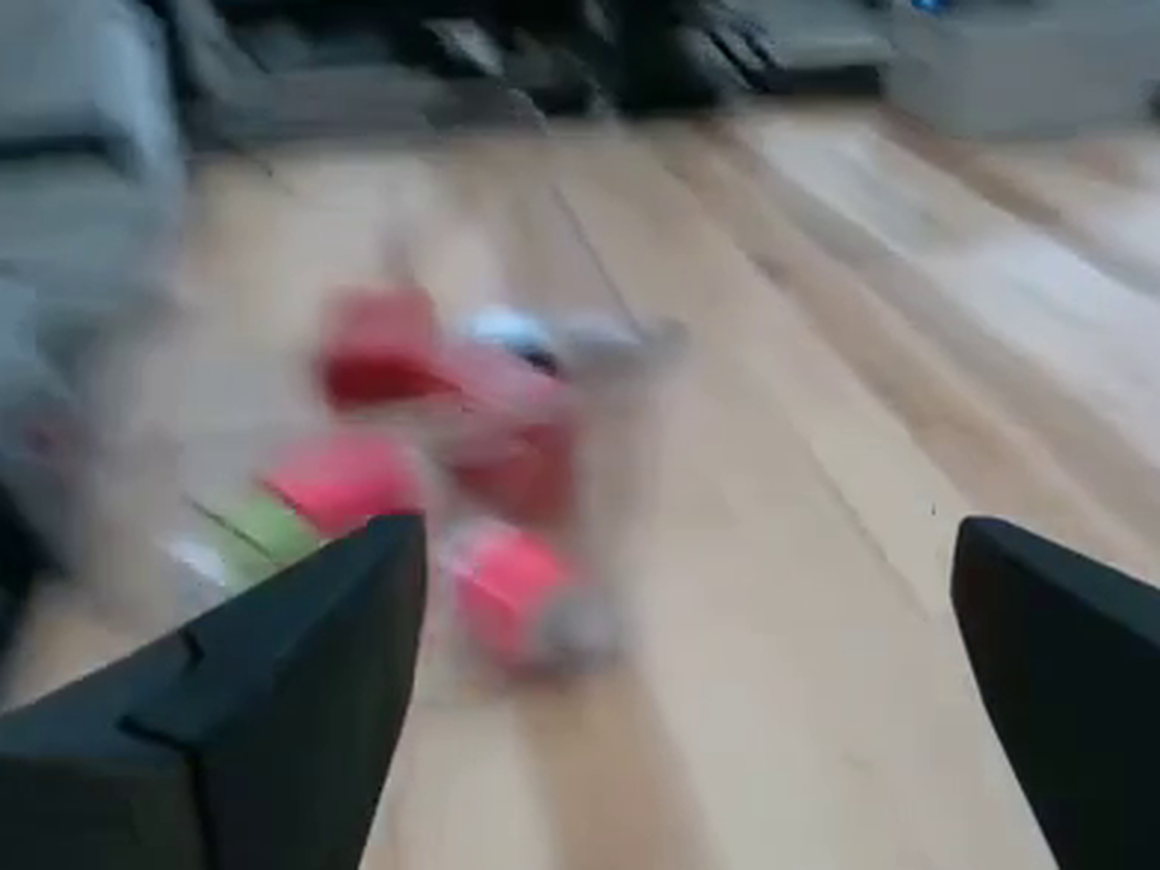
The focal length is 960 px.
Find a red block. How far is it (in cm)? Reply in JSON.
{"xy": [377, 356], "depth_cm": 39.7}
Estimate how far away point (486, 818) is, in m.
0.25
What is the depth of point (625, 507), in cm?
36.0
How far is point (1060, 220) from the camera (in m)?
0.58
